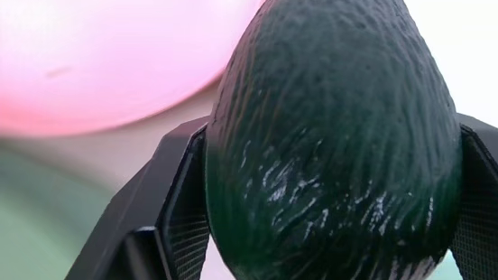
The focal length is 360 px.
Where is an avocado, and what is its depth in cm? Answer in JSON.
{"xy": [334, 156], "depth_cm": 5.8}
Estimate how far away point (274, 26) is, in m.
0.07
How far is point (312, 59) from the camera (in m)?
0.06
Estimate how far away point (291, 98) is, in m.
0.06
